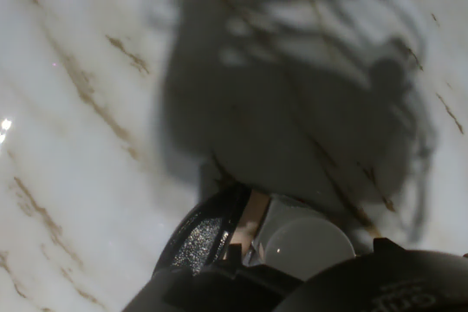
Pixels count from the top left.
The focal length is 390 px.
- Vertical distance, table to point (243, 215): 2 centimeters.
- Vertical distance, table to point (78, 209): 0 centimeters.
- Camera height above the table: 31 centimeters.
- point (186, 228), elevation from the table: 2 centimeters.
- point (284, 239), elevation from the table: 11 centimeters.
